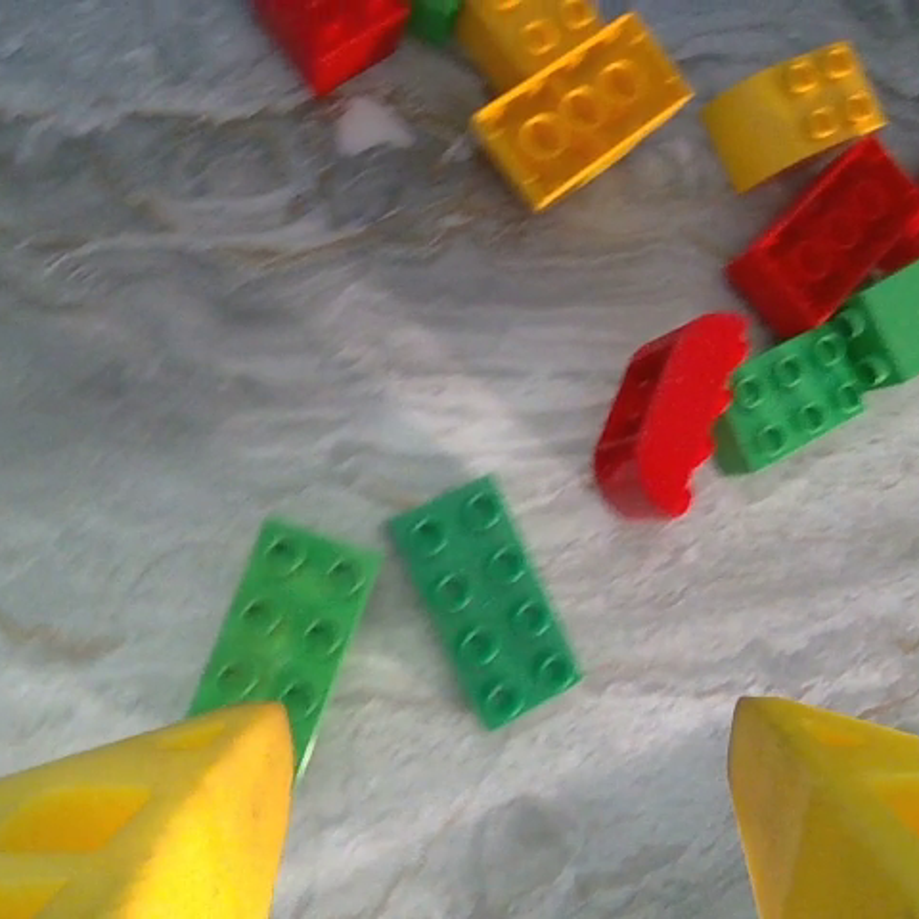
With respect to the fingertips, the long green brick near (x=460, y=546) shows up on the left side of the frame.
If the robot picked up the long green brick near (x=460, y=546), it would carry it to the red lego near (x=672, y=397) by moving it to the right in the frame.
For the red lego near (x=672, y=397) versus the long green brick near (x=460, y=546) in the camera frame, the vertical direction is up.
